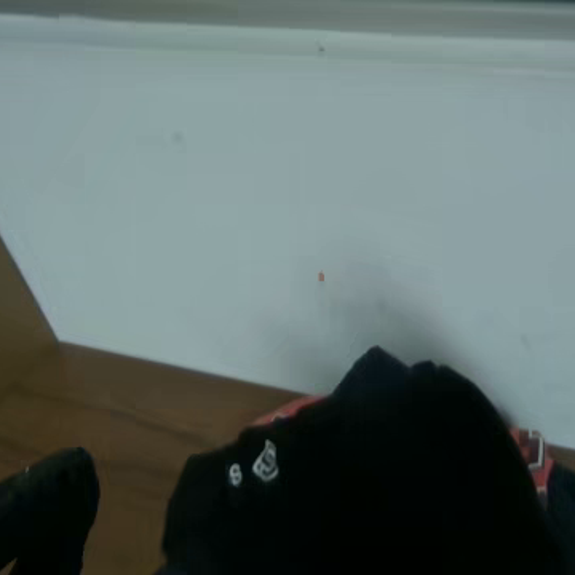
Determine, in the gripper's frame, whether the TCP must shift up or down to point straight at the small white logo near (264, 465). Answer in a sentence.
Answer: Move the gripper down.
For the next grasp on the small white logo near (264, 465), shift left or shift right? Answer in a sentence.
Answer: I'm going with left.
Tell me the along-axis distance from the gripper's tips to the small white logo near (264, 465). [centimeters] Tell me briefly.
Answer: Approx. 15.8 centimetres.
